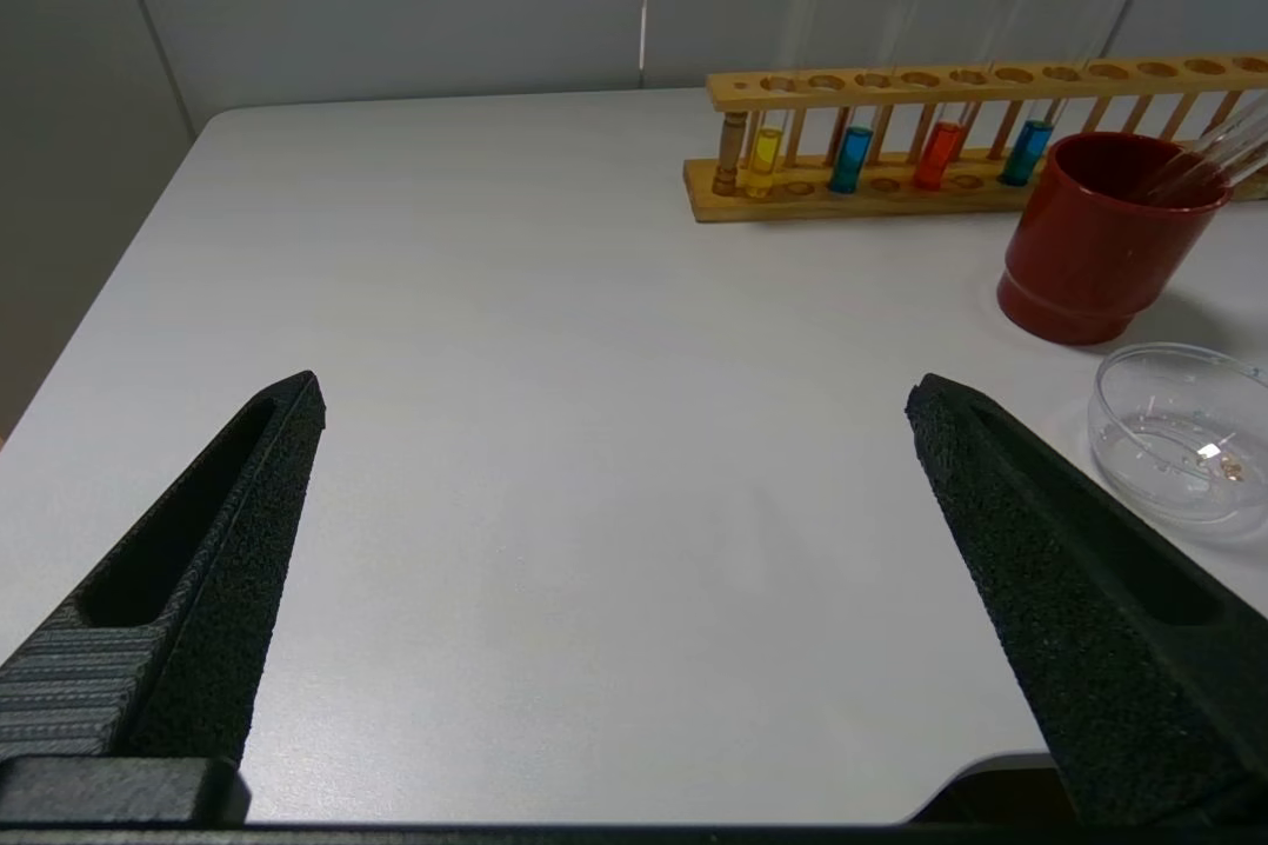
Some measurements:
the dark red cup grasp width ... 8.0 cm
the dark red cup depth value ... 37.9 cm
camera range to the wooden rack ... 45.2 cm
